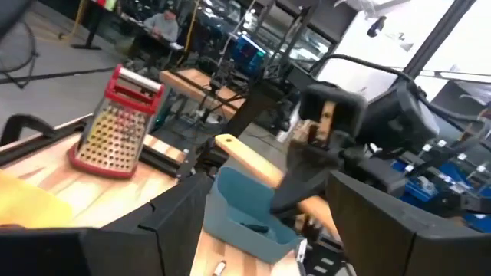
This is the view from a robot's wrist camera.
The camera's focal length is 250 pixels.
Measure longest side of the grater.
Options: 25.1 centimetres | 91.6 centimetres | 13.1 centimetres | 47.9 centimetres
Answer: 25.1 centimetres
